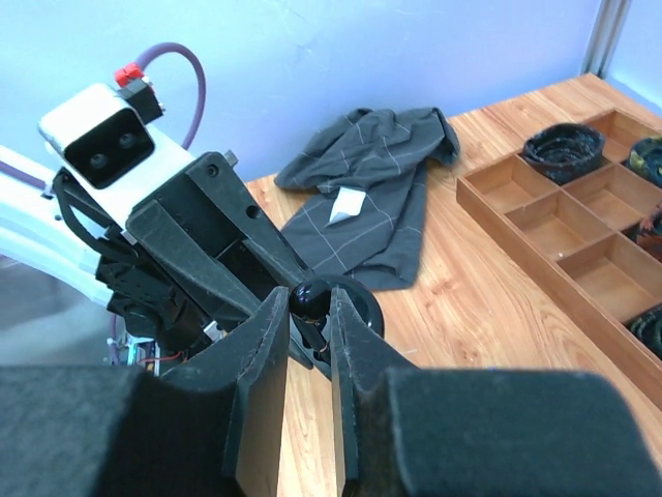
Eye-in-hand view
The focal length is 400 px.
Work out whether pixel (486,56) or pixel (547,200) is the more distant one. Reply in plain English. The farther one is pixel (486,56).
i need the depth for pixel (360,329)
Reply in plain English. 4.0 in from the camera.
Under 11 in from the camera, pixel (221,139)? no
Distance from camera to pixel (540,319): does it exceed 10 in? yes
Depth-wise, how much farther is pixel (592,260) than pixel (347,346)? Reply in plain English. I'd say 14.7 in.
